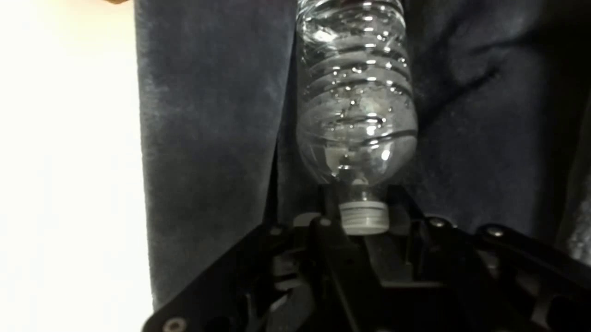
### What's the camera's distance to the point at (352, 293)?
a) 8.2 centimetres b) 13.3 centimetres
a

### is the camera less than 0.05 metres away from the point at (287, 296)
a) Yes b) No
b

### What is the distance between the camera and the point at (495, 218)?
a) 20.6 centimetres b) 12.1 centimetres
a

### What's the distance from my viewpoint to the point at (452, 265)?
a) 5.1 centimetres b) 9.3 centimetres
b

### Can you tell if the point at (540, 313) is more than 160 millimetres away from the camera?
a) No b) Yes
a

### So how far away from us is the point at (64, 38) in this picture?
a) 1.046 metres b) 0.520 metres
a

